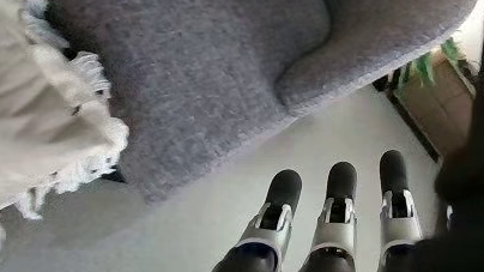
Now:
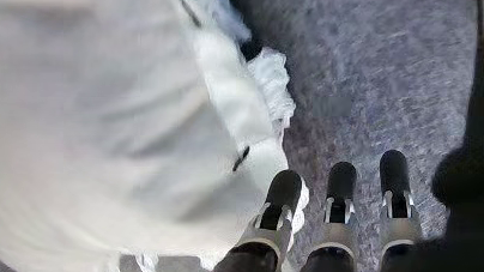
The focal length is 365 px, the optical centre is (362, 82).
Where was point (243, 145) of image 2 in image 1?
[77, 104]
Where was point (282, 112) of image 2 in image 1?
[101, 86]
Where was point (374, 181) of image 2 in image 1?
[167, 115]
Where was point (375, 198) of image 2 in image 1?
[169, 124]
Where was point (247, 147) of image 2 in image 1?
[79, 105]
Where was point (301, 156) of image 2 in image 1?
[122, 114]
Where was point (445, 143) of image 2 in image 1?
[214, 91]
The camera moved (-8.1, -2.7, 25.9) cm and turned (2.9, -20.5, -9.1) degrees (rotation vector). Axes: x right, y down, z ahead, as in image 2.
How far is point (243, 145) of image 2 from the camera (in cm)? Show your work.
In image 1: (77, 104)
Lens distortion: small
With the camera's turn undone = (77, 104) rotated by (-2.9, 20.5, 9.1) degrees = (245, 89)
Shift in y = 89 − 145 = -56 px
Pixels from centre = 89 − 82 = 7 px
Depth = (focal length × move down − pixels from centre × move ahead) / shift = (365 × (-2.7) − 7 × 25.9) / (-56) = (-985.5 − 181.3) / (-56) = -1166.8 / (-56) = 20.8 cm
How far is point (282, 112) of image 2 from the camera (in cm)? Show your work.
In image 1: (101, 86)
Lens distortion: small
With the camera's turn undone = (101, 86) rotated by (-2.9, 20.5, 9.1) degrees = (264, 77)
Shift in y = 77 − 112 = -35 px
Pixels from centre = 77 − 82 = -5 px
Depth = (focal length × move down − pixels from centre × move ahead) / shift = (365 × (-2.7) − (-5) × 25.9) / (-35) = (-985.5 − (-129.5)) / (-35) = -856 / (-35) = 24.5 cm
